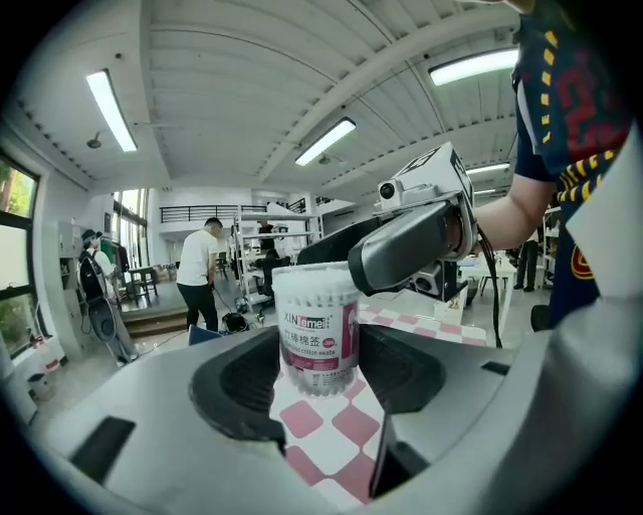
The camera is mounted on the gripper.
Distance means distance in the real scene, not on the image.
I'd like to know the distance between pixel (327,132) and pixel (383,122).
It comes to 102 cm.
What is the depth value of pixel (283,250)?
About 252 cm from the camera.
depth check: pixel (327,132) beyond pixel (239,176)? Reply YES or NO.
NO
